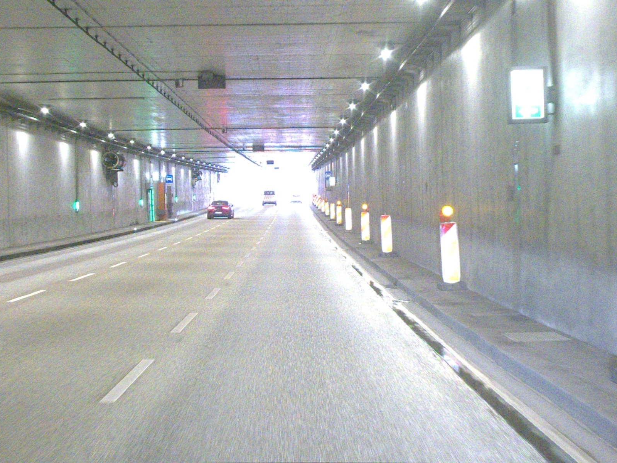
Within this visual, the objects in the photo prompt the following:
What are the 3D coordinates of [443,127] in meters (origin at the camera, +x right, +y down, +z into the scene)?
(2.91, -2.23, 28.51)

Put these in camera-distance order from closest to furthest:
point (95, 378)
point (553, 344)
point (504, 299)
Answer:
point (95, 378)
point (553, 344)
point (504, 299)

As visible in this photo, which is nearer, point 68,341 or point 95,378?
point 95,378

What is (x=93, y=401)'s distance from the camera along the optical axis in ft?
35.4

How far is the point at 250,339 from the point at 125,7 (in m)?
9.52

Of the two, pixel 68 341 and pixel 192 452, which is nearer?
pixel 192 452

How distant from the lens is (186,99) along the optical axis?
4518 cm

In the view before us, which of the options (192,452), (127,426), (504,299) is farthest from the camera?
(504,299)

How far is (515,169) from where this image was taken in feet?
61.5

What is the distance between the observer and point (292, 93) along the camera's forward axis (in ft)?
143

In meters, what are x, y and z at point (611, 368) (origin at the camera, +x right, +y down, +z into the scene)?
(2.69, 1.21, 11.76)

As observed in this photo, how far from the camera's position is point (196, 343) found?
15.3 m

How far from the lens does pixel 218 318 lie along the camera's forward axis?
1880cm

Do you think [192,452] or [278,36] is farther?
[278,36]

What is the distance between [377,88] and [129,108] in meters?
11.0

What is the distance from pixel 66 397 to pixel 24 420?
138 centimetres

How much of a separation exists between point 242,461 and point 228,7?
16525 mm

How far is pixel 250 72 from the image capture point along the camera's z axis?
35.7m

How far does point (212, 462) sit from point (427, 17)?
18244 mm

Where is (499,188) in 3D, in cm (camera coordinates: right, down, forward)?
(294, -66, 2040)

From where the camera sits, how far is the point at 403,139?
39989 millimetres

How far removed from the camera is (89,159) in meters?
58.5

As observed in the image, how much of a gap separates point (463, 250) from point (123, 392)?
12.4 meters
